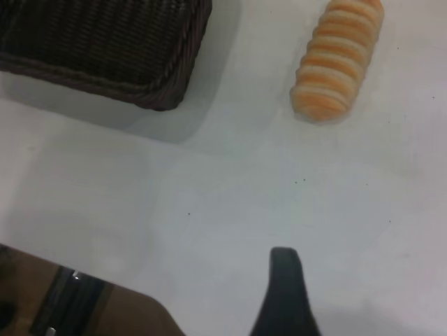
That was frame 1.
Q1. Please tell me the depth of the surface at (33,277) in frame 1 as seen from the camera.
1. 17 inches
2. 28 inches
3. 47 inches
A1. 1.

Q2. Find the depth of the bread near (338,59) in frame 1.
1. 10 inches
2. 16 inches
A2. 2.

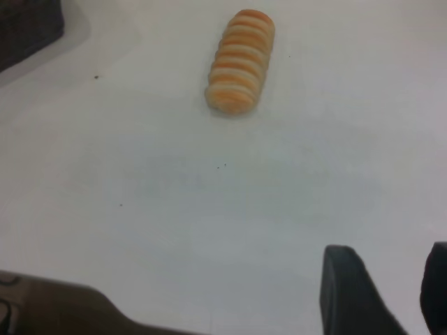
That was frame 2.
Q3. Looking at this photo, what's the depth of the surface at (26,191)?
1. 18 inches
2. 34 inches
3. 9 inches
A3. 1.

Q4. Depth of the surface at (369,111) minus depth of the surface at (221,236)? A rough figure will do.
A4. 3 inches

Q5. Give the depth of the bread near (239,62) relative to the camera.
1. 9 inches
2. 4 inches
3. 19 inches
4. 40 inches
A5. 3.

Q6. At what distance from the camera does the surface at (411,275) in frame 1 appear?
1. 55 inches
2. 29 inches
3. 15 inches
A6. 3.

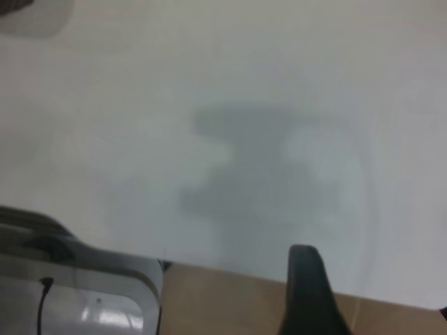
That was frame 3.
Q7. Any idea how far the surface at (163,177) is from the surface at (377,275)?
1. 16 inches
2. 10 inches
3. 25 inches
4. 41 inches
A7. 2.

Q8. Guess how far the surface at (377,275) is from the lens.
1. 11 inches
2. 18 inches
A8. 2.

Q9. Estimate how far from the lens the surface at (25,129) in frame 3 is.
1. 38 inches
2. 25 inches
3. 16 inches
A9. 3.

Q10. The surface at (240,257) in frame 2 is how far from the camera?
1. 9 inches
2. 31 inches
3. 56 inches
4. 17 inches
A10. 4.

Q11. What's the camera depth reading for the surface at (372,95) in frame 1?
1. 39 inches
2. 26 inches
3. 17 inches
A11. 3.

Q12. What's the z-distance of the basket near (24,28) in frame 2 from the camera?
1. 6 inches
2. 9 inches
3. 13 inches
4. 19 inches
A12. 4.

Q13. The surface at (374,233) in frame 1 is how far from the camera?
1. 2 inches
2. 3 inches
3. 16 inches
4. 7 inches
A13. 3.

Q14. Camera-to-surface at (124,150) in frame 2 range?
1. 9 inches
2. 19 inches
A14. 2.

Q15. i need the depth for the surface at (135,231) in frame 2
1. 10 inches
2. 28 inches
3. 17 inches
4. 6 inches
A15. 3.

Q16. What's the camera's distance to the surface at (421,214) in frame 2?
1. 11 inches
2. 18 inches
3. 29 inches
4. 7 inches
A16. 2.

